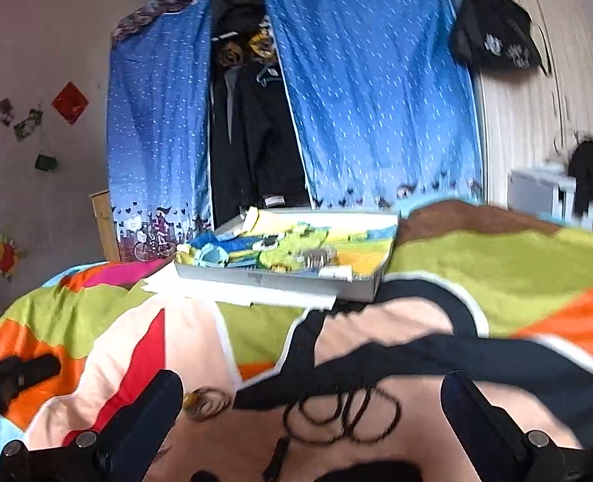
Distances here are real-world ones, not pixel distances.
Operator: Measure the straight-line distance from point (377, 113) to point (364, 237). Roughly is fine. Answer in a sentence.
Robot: Point (364, 237) lies at a distance from point (377, 113) of about 68 cm.
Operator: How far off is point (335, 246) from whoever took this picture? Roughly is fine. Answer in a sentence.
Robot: The picture puts point (335, 246) at a depth of 53 cm.
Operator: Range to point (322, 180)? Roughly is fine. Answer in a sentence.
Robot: Point (322, 180) sits 112 cm from the camera.
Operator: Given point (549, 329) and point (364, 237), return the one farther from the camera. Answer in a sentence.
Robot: Of point (549, 329) and point (364, 237), the one sitting further away is point (364, 237).
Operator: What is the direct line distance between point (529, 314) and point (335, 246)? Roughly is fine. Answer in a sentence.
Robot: The distance from point (529, 314) to point (335, 246) is 33 cm.
